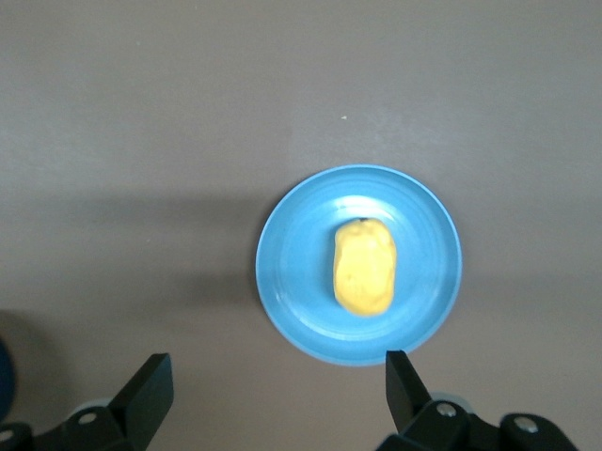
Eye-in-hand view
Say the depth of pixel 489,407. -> 15.3in
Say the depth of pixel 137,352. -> 15.1in
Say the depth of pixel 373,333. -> 14.4in
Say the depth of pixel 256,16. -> 13.3in
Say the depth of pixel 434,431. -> 3.7in
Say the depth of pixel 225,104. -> 13.8in
